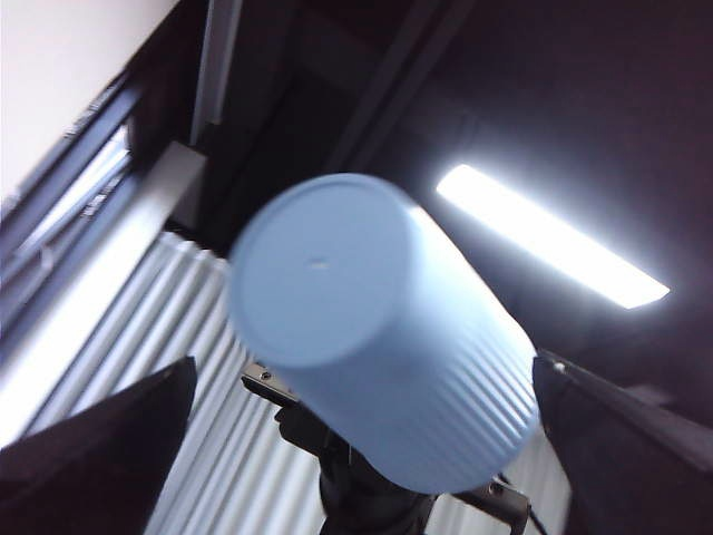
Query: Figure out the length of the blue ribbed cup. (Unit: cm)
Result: 11.7 cm
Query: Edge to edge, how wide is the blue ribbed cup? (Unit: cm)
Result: 6.9 cm
